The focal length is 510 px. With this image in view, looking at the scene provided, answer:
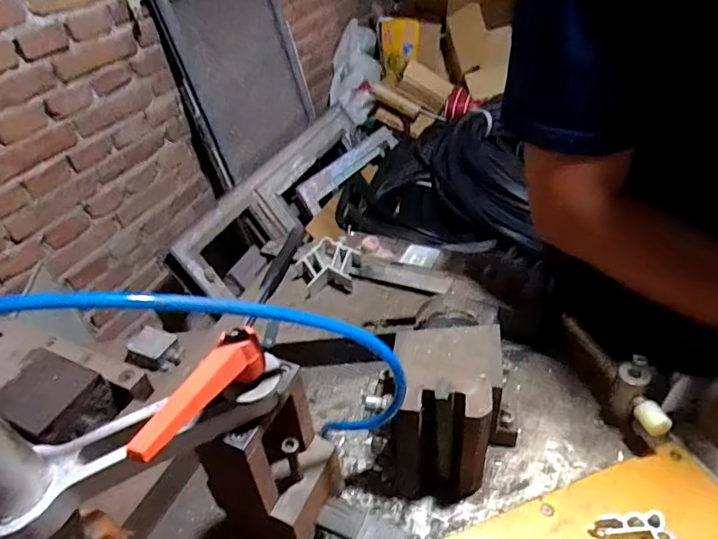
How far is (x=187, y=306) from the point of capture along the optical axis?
0.907 feet

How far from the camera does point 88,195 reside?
1194mm

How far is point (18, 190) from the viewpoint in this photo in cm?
104.5

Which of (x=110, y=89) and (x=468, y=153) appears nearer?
(x=110, y=89)

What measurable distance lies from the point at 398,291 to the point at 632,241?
0.266 metres

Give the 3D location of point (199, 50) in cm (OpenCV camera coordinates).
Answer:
(-42.9, -58.7, 134.1)

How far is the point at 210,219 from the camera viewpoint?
1.320 m

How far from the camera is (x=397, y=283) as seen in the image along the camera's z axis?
2.184 ft

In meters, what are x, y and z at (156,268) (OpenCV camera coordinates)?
(-0.592, -0.004, 1.457)

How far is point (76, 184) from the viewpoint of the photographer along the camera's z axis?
3.820 feet

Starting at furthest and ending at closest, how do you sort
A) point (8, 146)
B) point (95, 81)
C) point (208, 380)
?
point (95, 81) → point (8, 146) → point (208, 380)

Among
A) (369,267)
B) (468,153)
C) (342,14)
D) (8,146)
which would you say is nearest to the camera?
(369,267)

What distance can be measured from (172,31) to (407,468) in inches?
47.51

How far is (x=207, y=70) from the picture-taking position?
1379 millimetres

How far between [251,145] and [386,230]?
19.50 inches

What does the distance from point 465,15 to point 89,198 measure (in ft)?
4.358

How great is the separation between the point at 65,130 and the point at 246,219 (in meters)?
0.501

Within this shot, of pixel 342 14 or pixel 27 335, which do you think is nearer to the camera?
pixel 27 335

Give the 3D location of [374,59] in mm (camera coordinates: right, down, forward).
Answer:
(60, -853, 2076)

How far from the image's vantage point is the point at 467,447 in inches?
17.90

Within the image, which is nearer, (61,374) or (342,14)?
(61,374)

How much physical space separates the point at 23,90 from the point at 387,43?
1.459 meters

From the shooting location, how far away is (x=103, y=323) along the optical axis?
131.4 cm
